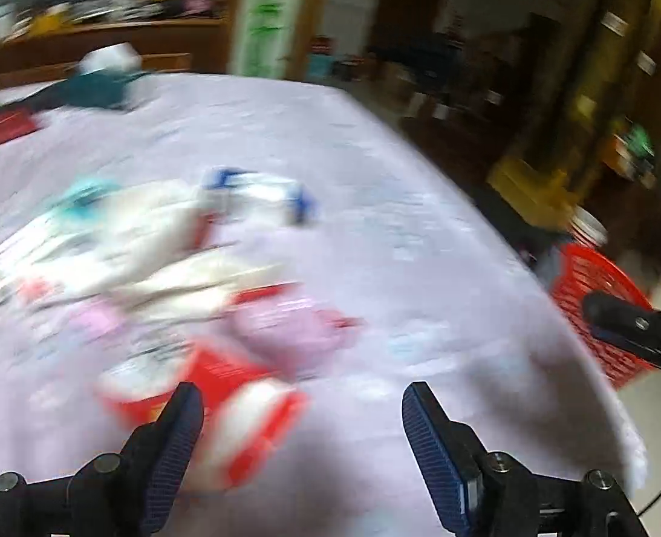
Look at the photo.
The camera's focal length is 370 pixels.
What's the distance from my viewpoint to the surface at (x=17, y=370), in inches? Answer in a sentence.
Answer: It's roughly 6.3 in from the lens.
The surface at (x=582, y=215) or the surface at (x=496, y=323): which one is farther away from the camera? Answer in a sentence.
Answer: The surface at (x=582, y=215) is farther.
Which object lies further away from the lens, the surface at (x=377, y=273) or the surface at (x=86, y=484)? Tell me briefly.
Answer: the surface at (x=377, y=273)
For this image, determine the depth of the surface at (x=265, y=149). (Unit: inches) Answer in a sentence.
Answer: I'd estimate 17.7 in.
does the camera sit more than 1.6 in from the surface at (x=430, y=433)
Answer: Yes.
